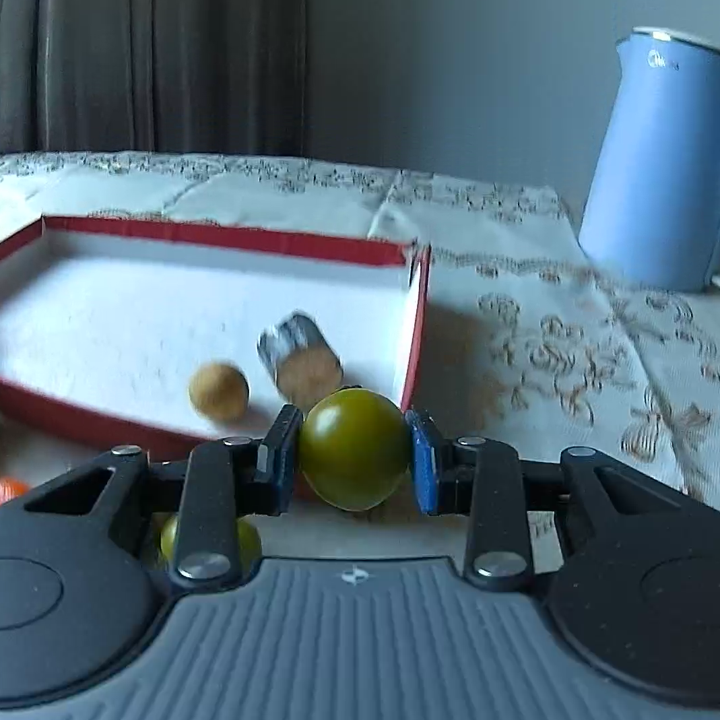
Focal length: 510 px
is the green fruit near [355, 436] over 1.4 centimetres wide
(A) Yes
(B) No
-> A
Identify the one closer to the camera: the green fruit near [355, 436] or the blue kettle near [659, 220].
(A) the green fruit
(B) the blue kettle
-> A
